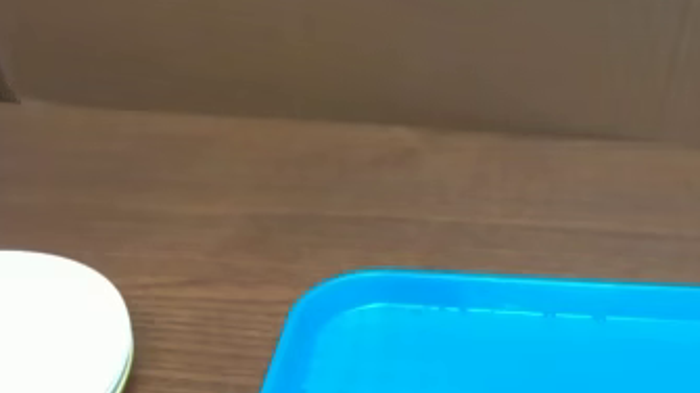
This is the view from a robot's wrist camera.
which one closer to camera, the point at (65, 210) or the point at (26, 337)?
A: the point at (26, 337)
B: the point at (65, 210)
A
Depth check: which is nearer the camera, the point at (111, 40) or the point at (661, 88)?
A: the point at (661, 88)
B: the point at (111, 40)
A
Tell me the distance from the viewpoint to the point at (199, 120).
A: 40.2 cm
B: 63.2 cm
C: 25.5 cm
B
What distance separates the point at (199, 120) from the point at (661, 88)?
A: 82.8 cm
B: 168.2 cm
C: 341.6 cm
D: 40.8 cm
D
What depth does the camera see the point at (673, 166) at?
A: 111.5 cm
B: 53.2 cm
B
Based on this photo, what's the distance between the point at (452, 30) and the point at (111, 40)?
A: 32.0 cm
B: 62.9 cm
A
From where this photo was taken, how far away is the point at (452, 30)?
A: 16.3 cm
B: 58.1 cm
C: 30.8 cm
B
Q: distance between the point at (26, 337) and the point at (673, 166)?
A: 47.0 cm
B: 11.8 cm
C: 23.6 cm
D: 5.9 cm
A
